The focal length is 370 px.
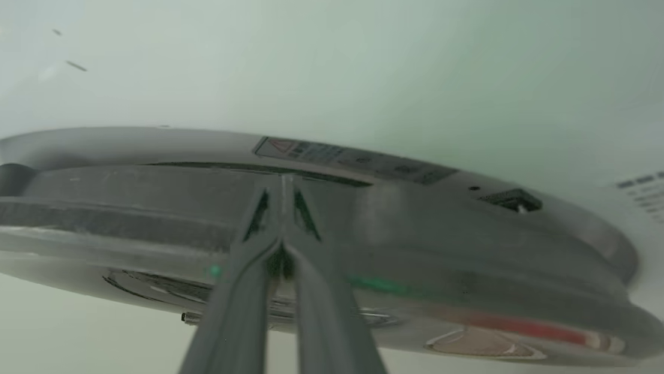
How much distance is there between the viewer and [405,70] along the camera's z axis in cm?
9.3

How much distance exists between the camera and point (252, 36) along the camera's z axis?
82 millimetres

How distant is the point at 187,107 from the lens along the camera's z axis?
10.7cm

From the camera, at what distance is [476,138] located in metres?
0.120

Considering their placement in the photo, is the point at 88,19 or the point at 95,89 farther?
the point at 95,89

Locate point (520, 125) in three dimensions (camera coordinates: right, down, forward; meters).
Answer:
(0.053, -0.018, 0.113)

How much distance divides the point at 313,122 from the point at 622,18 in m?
0.073

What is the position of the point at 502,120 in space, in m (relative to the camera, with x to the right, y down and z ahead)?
(0.048, -0.019, 0.112)

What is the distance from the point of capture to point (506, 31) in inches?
3.23

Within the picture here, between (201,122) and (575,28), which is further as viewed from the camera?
(201,122)

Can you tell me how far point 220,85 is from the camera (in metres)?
0.098

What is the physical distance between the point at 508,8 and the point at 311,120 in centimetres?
5.6

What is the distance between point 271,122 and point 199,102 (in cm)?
2.3

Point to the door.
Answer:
(83, 217)

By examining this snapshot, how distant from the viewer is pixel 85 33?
8.1cm

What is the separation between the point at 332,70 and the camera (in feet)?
0.302
